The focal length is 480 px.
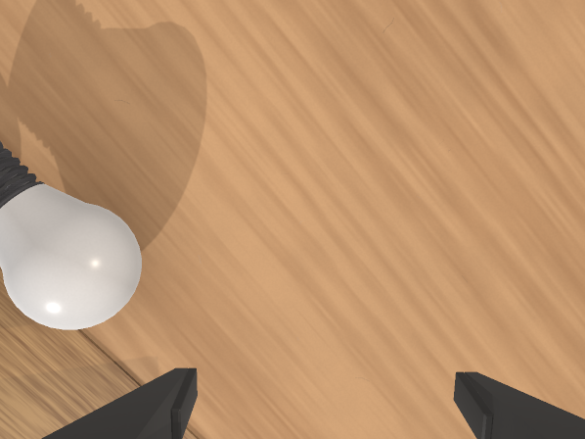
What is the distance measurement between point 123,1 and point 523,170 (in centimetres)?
16.8

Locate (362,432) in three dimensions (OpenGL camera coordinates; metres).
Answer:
(0.031, -0.093, -0.209)

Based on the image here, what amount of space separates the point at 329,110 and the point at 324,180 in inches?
1.09

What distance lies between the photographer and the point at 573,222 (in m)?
0.190

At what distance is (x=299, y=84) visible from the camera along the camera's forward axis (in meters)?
0.184

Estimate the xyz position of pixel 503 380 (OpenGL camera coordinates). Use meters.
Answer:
(0.089, -0.068, -0.203)

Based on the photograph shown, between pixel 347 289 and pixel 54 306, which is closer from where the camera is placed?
pixel 54 306

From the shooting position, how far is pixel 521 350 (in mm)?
200

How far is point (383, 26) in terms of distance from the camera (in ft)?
0.589

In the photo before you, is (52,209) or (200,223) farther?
(200,223)

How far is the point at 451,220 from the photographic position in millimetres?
192

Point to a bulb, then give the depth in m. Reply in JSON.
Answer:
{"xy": [53, 244], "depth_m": 0.154}

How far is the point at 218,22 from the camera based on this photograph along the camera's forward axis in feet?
0.595

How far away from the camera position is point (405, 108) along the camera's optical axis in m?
0.185

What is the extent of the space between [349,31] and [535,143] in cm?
8.4

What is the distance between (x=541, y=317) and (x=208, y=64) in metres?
0.169

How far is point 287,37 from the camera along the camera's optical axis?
7.15 inches
